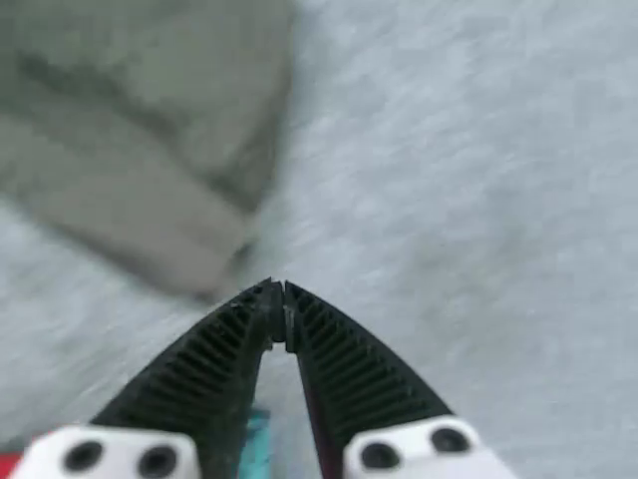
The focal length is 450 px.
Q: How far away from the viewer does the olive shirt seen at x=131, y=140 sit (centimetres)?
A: about 21 cm
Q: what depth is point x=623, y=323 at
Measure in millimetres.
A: about 310 mm
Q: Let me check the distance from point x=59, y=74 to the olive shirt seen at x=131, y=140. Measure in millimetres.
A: about 38 mm
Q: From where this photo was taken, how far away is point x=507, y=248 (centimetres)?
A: about 28 cm
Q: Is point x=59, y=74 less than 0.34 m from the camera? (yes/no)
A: yes
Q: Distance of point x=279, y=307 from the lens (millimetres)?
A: about 125 mm
